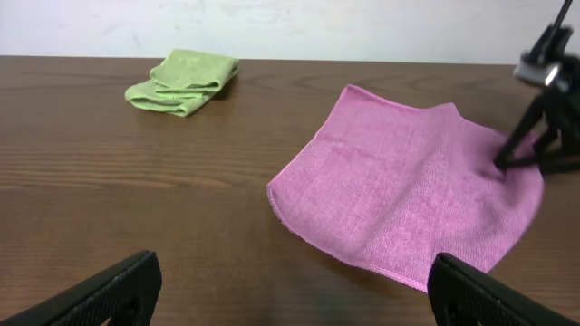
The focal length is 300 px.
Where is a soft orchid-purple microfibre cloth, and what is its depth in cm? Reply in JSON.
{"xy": [393, 194], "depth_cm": 32.7}
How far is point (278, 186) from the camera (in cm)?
32.6
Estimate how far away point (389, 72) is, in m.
0.573
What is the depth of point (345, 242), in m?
0.277
